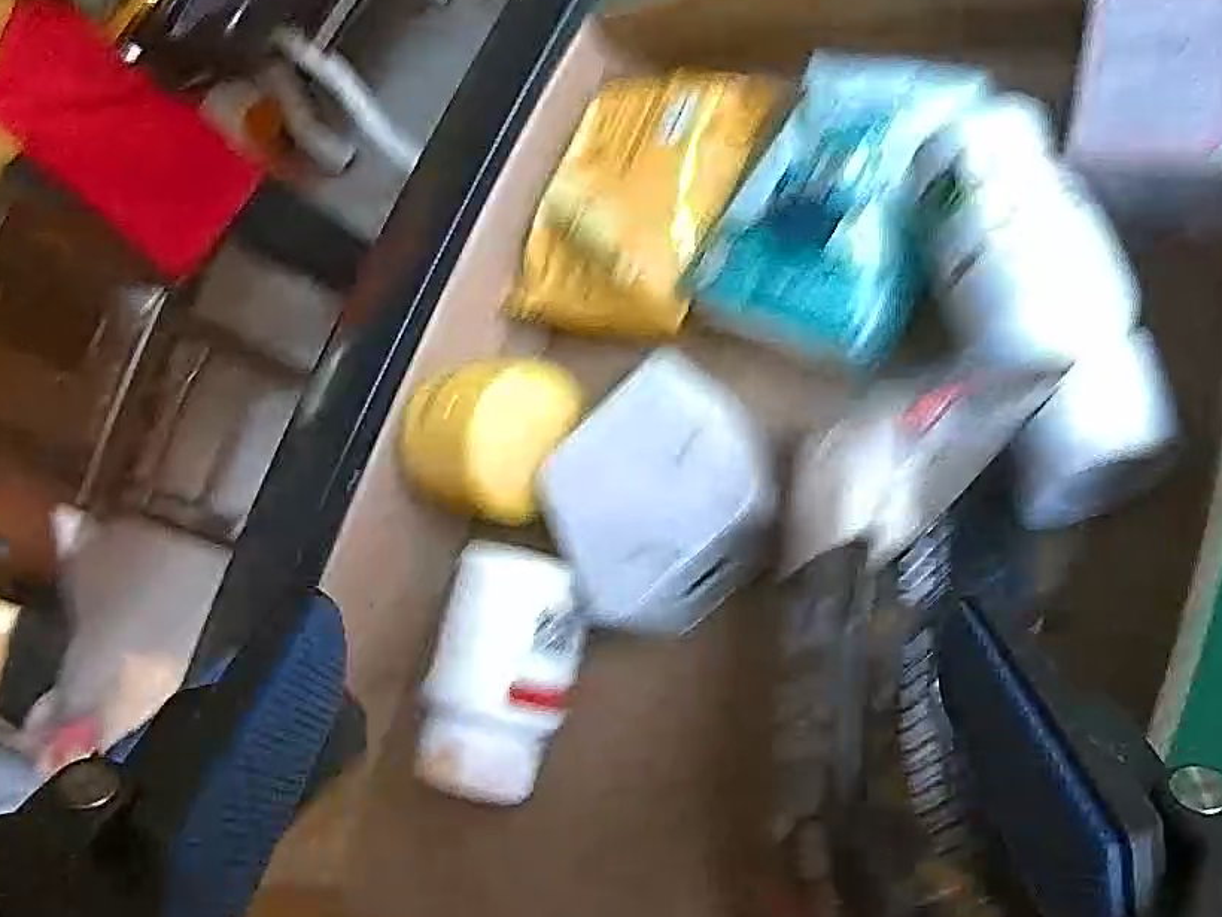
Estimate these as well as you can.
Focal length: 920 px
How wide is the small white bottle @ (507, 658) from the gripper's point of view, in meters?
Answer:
Close to 0.032 meters.
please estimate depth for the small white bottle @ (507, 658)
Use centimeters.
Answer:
About 19.1 centimeters.
